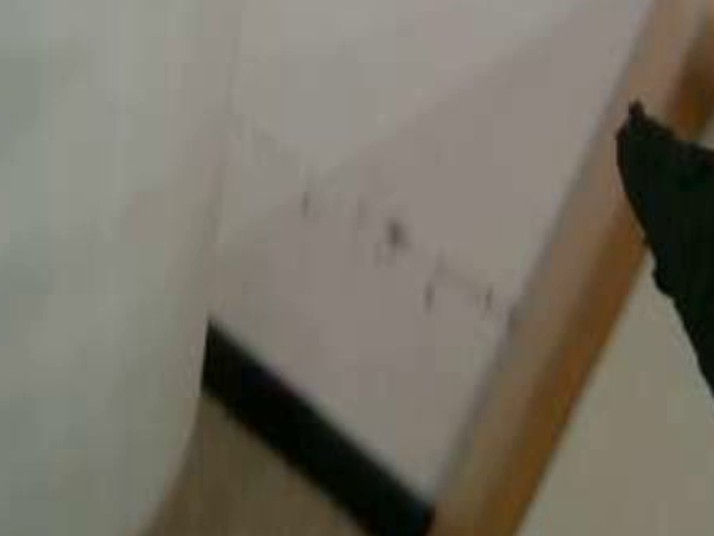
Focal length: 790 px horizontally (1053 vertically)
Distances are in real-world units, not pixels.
Between point x=297, y=366 and point x=311, y=533, the distance is 108 mm.
Looking at point x=297, y=366 and point x=571, y=15, what sits nearer the lens is point x=571, y=15.
Of point x=619, y=261 and point x=311, y=533, the camera is farther from point x=311, y=533.
Point x=368, y=0 has a depth from the camera of 616 mm.
By my estimate, point x=510, y=15 is 587 mm from the camera.
